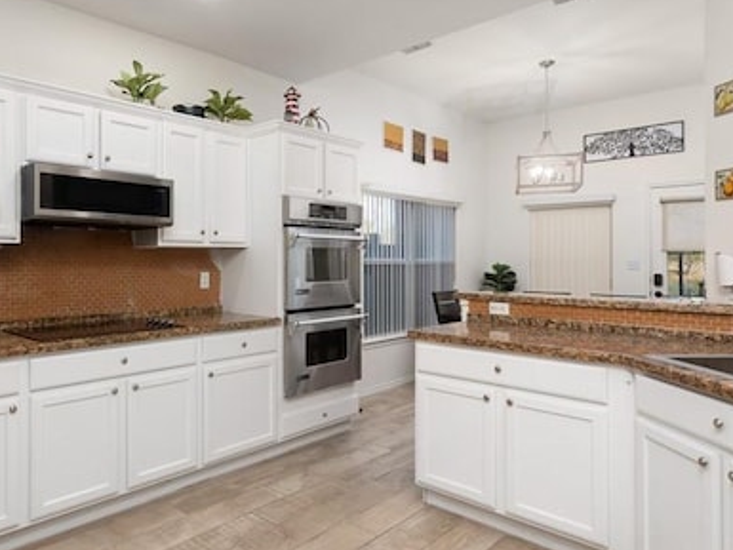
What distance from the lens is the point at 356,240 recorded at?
4.03m

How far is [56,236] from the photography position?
2836mm

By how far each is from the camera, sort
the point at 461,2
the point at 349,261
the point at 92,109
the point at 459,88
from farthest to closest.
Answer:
the point at 459,88 > the point at 349,261 > the point at 461,2 > the point at 92,109

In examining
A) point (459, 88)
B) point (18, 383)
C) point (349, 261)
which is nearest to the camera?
point (18, 383)

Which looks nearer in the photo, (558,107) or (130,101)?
(130,101)

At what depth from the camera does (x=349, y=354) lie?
13.1 feet

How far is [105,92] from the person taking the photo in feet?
10.1

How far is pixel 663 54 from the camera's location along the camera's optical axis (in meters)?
4.89

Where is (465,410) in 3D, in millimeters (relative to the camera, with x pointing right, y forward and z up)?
(454, 2696, -653)

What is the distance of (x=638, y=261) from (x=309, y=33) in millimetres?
4469

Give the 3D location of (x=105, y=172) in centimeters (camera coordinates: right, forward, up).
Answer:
(-142, 264, 56)

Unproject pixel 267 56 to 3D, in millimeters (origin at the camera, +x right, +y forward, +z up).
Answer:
(-767, 3837, 1664)

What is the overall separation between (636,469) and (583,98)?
494 centimetres

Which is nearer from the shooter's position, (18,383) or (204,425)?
(18,383)

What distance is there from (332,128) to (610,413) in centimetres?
341

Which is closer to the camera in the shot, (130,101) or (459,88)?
(130,101)

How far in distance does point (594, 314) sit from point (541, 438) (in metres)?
0.80

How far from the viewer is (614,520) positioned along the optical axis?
2.33 m

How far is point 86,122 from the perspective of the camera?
2656 mm

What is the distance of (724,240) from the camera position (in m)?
2.77

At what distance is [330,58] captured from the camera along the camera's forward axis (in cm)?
394

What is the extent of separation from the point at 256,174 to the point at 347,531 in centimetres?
229

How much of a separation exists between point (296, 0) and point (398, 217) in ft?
9.72
